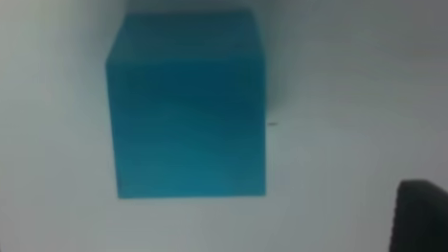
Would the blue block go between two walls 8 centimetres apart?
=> yes
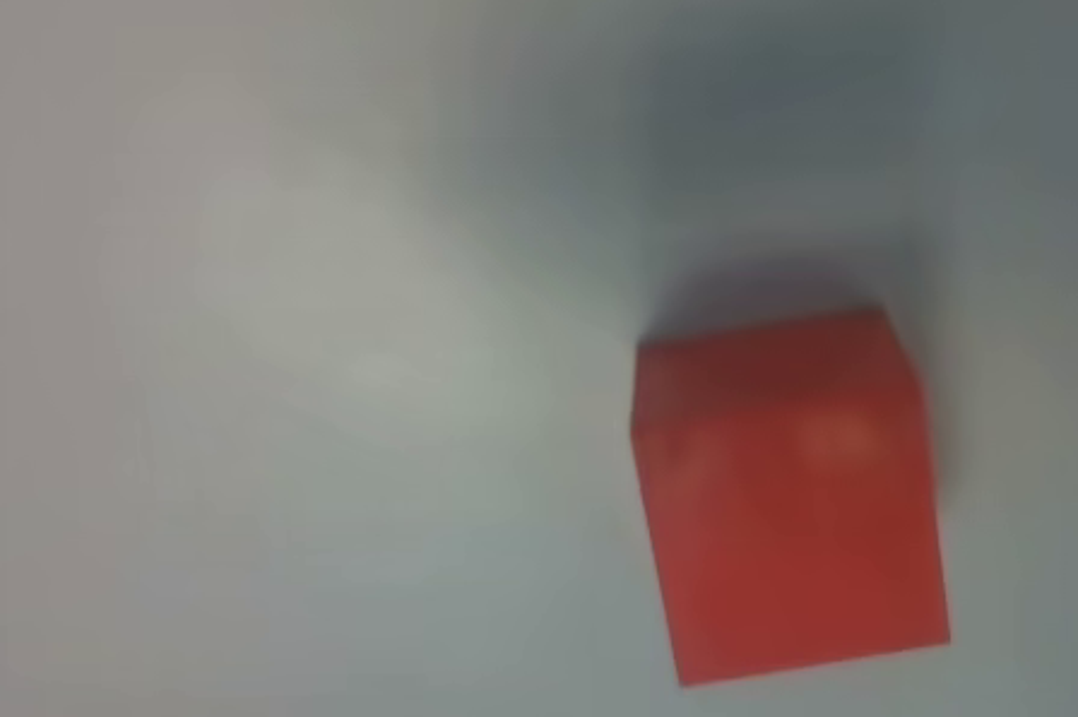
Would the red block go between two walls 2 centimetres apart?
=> no
